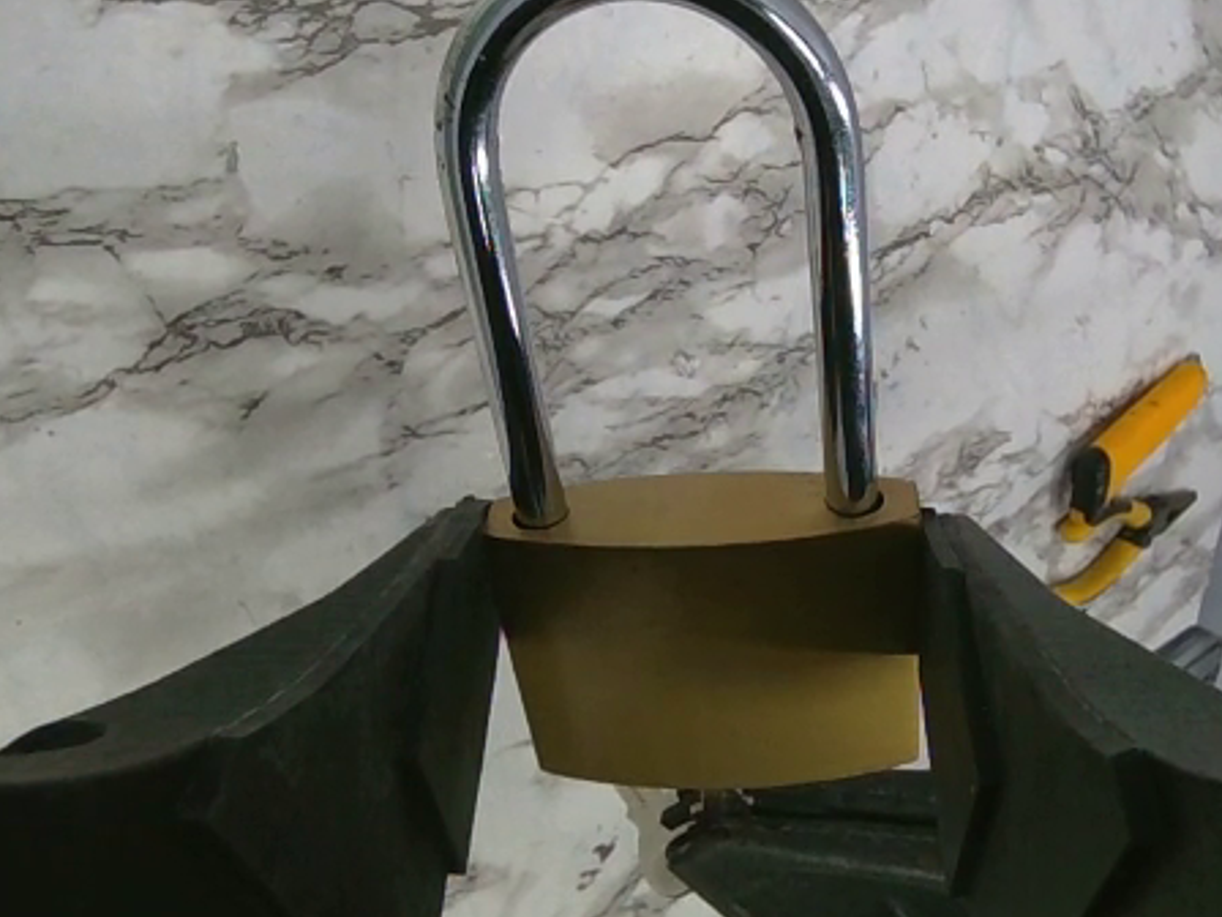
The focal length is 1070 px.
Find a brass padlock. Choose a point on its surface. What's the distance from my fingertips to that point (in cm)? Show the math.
Where the fingertips would meet: pixel (710, 536), depth: about 14.9 cm
Brass padlock: pixel (710, 631), depth: about 14.1 cm
Ahead = object depth - fingertip depth = 14.1 - 14.9 = -0.8 cm
Right of the fingertips: about 0.0 cm
Down from the fingertips: about 1.2 cm
Distance = sqrt(ahead^2 + right^2 + down^2) = sqrt((-0.8)^2 + 0.0^2 + 1.2^2) = 1.4 cm
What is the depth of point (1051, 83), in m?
0.426
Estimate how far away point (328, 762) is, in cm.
8.2
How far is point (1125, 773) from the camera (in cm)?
6.2
